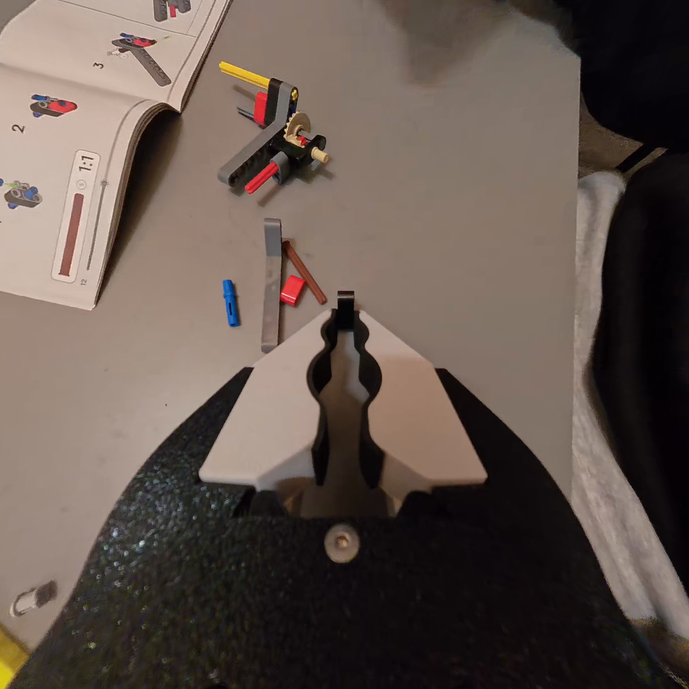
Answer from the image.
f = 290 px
### Give the depth of the point at (516,34) relative to the camera. Report lengths in cm. Tell me briefly.
Looks like 22.8 centimetres.

### Identify the one closer to the camera: the point at (346,461) or the point at (400,186). Tell me briefly.
Closer: the point at (346,461)

### distance from the point at (325,284) to the point at (400,186) (cm)? Tell me briefly.
Around 8.3 centimetres.

### Guess how far the point at (325,284) is from the lens. Report lengths in cm. Tell me briefly.
Around 15.8 centimetres.

